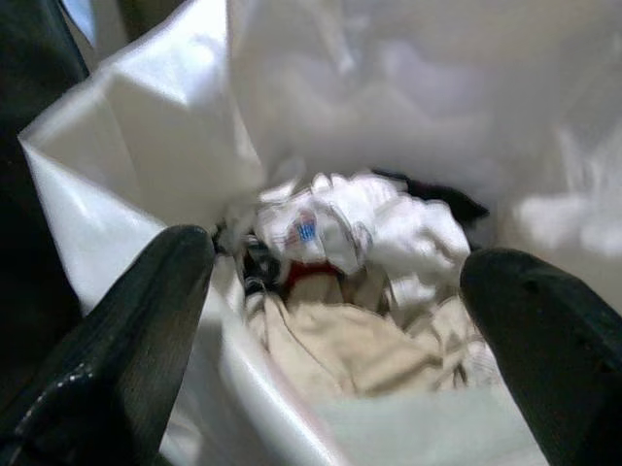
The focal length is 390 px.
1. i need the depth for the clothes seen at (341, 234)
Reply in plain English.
From the lens, the clothes seen at (341, 234) are about 15.0 inches away.
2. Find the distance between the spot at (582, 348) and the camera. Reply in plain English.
The spot at (582, 348) appears at a camera distance of 2.5 inches.
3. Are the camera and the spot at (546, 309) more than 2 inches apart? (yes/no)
Yes.
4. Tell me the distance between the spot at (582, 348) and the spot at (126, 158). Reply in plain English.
From the spot at (582, 348) to the spot at (126, 158) it is 9.9 inches.
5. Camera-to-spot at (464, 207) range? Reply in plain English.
The spot at (464, 207) appears at a camera distance of 17.2 inches.
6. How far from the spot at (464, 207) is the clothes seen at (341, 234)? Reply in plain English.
The distance separating the clothes seen at (341, 234) and the spot at (464, 207) is roughly 6.1 inches.
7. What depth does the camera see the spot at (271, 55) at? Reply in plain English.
From the viewpoint of this photo, the spot at (271, 55) is 15.2 inches away.
